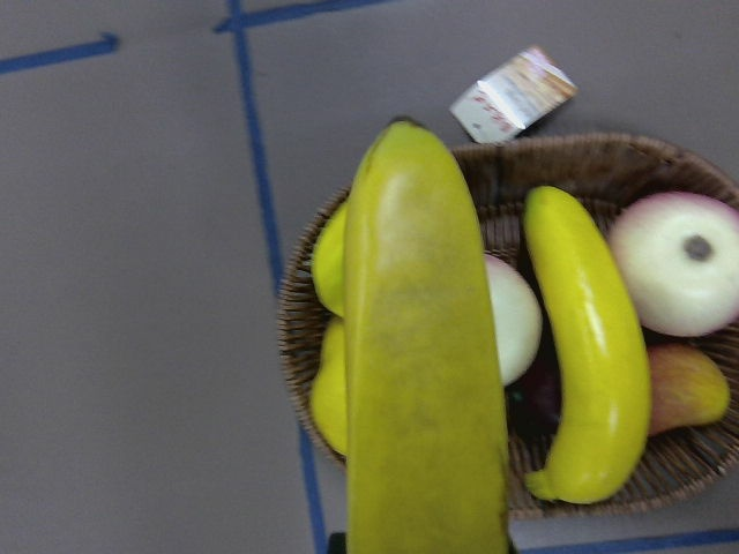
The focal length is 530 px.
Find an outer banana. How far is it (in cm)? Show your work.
Pixel: (596, 450)
Edge pixels: (587, 212), (588, 502)
Size in the image = √((588 - 587)² + (502 - 212)²) = 290 px
True size ≈ 15.9 cm
Distance = focal length · true size / size in the image = 530 · 15.9 / 290 = 29.1 cm
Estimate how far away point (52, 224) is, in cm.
39.0
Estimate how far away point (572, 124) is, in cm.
35.9
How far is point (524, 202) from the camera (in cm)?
35.4
